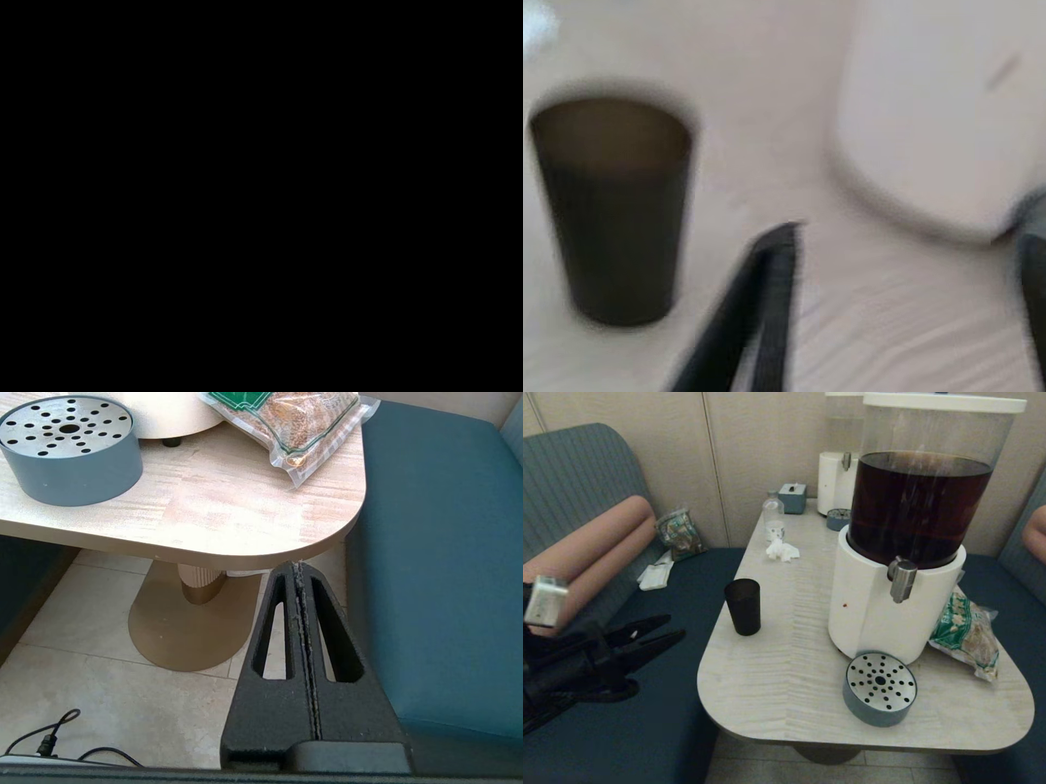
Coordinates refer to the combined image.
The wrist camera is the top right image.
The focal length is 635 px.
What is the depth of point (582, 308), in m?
0.36
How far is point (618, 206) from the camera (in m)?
0.31
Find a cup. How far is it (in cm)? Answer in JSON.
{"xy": [614, 207], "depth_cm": 30.9}
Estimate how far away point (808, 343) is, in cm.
38.6
